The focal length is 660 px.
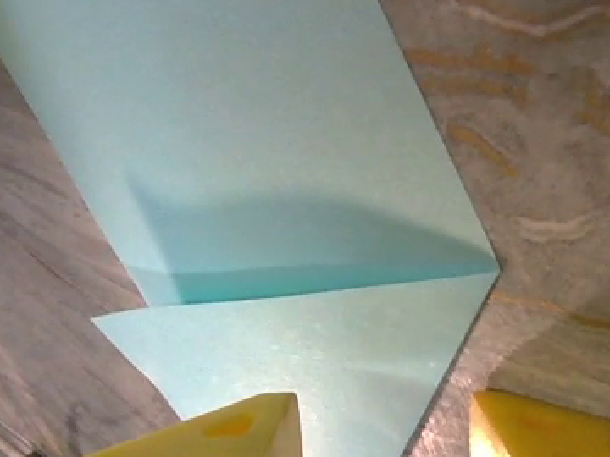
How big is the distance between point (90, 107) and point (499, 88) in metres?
0.086

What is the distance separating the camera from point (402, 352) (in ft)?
0.327

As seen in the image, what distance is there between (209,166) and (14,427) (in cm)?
48.1

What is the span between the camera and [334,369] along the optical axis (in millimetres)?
117

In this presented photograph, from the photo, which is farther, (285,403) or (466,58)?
(285,403)

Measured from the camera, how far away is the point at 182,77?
9.7 cm

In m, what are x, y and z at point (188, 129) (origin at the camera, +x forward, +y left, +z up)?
(0.105, 0.018, 0.016)

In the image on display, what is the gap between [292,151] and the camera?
89 millimetres

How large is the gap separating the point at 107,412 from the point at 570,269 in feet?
0.770

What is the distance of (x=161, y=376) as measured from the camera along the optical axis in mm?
190

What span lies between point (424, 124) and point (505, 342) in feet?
0.101

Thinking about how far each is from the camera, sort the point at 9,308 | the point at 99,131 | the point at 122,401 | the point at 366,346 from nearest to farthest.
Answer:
the point at 366,346
the point at 99,131
the point at 122,401
the point at 9,308

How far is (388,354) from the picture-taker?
10.3 centimetres

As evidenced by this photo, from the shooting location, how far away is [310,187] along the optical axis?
0.091 m

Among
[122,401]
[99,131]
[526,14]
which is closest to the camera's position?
[526,14]

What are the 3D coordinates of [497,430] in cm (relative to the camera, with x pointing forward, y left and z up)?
(7.9, -2.3, -2.4)

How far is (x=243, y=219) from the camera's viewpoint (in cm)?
11.0

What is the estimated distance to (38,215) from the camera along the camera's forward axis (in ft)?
0.608

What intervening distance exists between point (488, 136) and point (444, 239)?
0.017 meters

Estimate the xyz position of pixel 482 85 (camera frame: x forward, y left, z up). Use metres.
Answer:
(0.062, -0.017, 0.014)

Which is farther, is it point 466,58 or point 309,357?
point 309,357

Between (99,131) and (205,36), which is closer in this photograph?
(205,36)

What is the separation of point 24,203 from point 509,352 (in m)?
0.147
